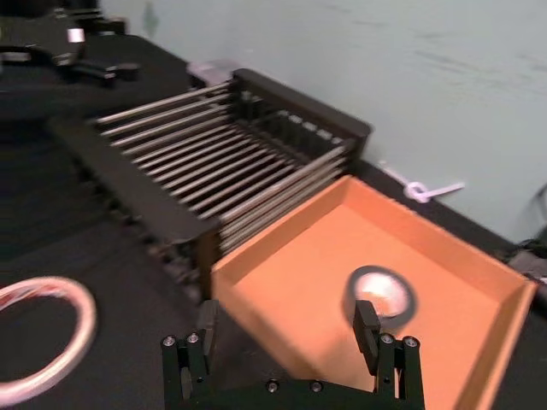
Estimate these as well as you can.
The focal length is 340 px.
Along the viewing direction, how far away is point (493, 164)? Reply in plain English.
The depth of point (493, 164) is 372 mm.
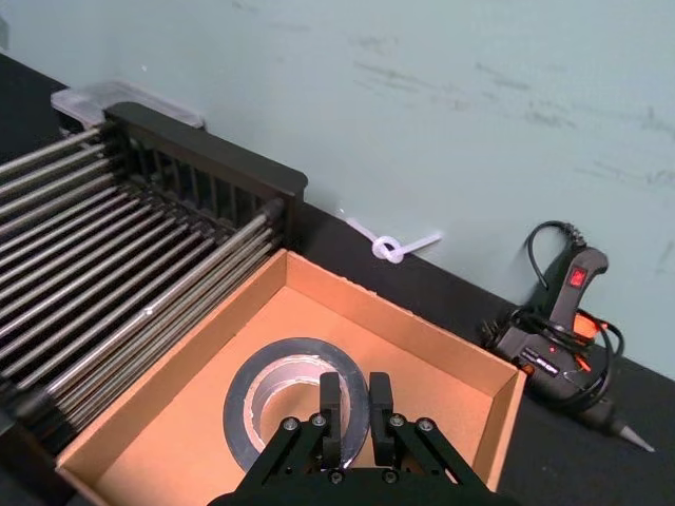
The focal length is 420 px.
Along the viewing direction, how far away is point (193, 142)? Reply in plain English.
The depth of point (193, 142) is 356 mm.
